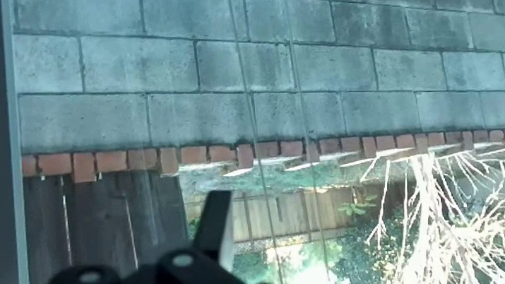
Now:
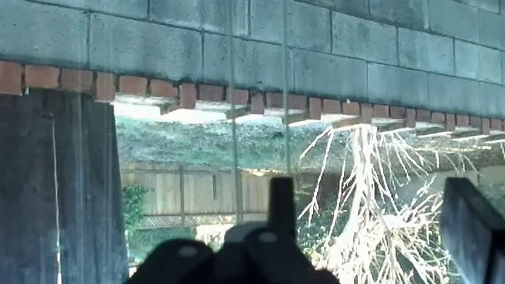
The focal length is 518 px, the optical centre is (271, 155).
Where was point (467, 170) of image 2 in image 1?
out of view
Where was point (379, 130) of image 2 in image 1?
[437, 155]
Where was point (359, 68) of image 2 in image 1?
[408, 100]
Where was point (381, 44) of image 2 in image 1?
[427, 73]
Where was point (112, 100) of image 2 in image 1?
[176, 172]
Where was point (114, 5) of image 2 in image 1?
[167, 83]
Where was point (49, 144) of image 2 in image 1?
[125, 222]
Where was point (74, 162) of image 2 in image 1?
[149, 235]
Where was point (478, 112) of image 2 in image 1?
out of view
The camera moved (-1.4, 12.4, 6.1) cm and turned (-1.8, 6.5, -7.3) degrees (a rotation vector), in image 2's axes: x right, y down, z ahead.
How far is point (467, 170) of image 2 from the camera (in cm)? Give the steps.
In image 1: out of view, so can't triangulate
Depth ≈ 273.8 cm
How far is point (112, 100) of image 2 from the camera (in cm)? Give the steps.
In image 1: (176, 172)
Lens distortion: small
Corrected for the turn = (176, 172) rotated by (1.8, -6.5, 7.3) degrees = (113, 140)
Shift in y = 140 − 100 = 40 px
Pixels from centre = 140 − 155 = -15 px
Depth = (focal length × move down − pixels from centre × move ahead) / shift = (518 × 12.4 − (-15) × 6.1) / 40 = (6423.2 − (-91.5)) / 40 = 6514.7 / 40 = 162.9 cm
